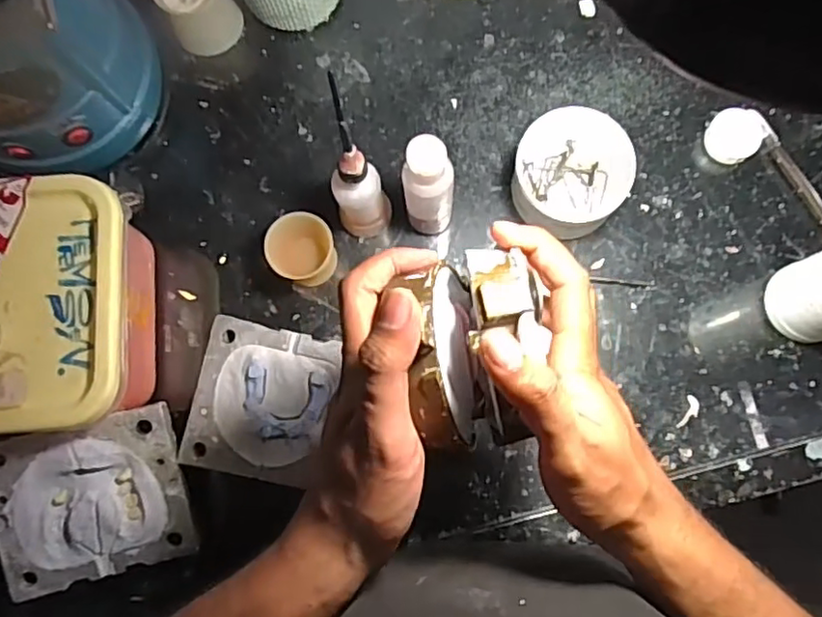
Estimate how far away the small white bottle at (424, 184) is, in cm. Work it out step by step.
Endpoints: (427, 134), (427, 235)
Actual size: about 7.8 cm
Size in pixels = 235 - 134 = 101 px
Focal length: about 630 px
Depth = focal length * actual size / size in pixels = 630 * 7.8 / 101 = 48.7 cm
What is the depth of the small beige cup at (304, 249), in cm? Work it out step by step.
Endpoints: (301, 211), (301, 286)
Actual size: about 6.2 cm
Size in pixels = 286 - 211 = 75 px
Depth = focal length * actual size / size in pixels = 630 * 6.2 / 75 = 52.1 cm
